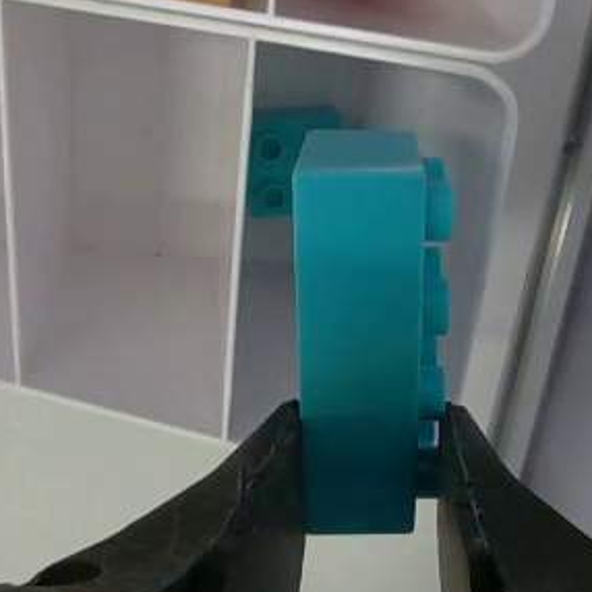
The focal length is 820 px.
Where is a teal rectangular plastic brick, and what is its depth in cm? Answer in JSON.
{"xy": [373, 199], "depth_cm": 11.7}
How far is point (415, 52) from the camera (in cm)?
15.3
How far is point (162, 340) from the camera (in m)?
0.232
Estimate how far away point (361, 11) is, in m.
0.207
